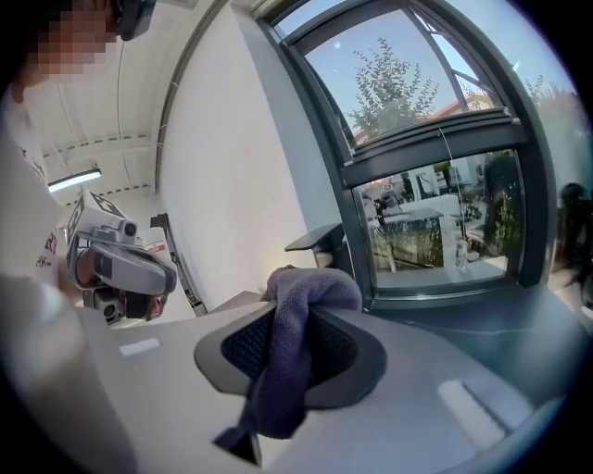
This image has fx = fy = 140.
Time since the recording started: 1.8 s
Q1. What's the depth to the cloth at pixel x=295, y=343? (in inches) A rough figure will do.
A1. ~3 in.

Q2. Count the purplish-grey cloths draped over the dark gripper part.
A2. One.

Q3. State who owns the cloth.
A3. Can't tell from the photo.

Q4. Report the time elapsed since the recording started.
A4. 1.8 s

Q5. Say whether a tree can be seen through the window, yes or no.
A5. Yes.

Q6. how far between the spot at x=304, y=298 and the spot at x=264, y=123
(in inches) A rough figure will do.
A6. ~16 in.

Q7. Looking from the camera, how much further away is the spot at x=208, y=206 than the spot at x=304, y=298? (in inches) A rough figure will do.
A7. ~22 in.

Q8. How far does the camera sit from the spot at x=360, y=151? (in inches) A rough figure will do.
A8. ~17 in.

